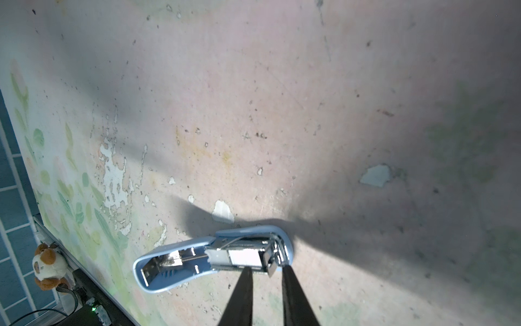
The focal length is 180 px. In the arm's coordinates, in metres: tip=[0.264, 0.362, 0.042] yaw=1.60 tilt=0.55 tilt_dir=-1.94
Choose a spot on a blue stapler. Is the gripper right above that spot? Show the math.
Blue stapler: pixel (257, 248)
Going straight down, the gripper lands at: (276, 255)
Error right in the picture ≈ -0.010 m
Error up in the picture ≈ 0.005 m
Picture right, in the arm's axes = (cos(yaw), sin(yaw)) = (cos(1.60), sin(1.60)) = (-0.029, 1.000)
Picture up, in the arm's axes = (-sin(yaw), cos(yaw)) = (-1.000, -0.029)
Move = error right × picture right + error up × picture up = -0.010 × (-0.029, 1.000) + 0.005 × (-1.000, -0.029) = (-0.005, -0.010) m
Target = tip + move = (0.264, 0.362) + (-0.005, -0.010) = (0.259, 0.352) m
Length of the move = √((-0.005)² + (-0.010)²) = 0.011 m
Lined up (within 0.02 m)? 0.011 < 0.02, so yes
